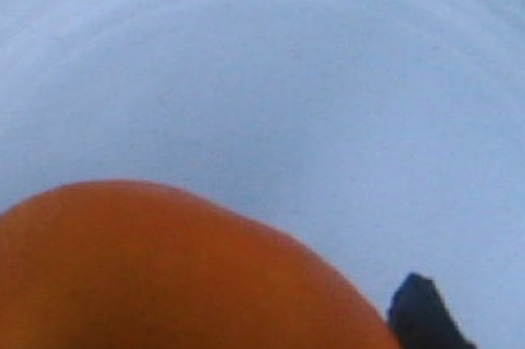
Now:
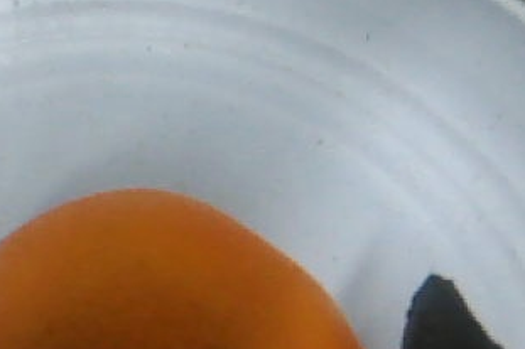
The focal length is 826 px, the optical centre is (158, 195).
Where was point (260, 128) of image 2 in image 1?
[393, 36]
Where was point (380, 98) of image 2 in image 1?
[488, 16]
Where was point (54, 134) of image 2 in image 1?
[234, 32]
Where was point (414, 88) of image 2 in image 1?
[515, 9]
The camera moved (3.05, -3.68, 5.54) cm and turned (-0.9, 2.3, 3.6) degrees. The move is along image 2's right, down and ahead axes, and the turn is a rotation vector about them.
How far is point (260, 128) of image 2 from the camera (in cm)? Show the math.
Match in image 1: (393, 36)
Lens distortion: small
With the camera's turn undone = (393, 36) rotated by (0.9, -2.3, -3.6) degrees = (348, 11)
Disparity in y = 11 − 128 = -117 px
Pixels from centre = 11 − 195 = -184 px
Depth = (focal length × move down − pixels from centre × move ahead) / disparity = (826 × (-3.68) − (-184) × 5.54) / (-117) = (-3039.68 − (-1019.36)) / (-117) = -2020.32 / (-117) = 17.3 cm
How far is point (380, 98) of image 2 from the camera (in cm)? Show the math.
Match in image 1: (488, 16)
Lens distortion: small
With the camera's turn undone = (488, 16) rotated by (0.9, -2.3, -3.6) degrees = (439, -14)
Disparity in y = -14 − 98 = -112 px
Pixels from centre = -14 − 195 = -209 px
Depth = (focal length × move down − pixels from centre × move ahead) / disparity = (826 × (-3.68) − (-209) × 5.54) / (-112) = (-3039.68 − (-1157.86)) / (-112) = -1881.82 / (-112) = 16.8 cm
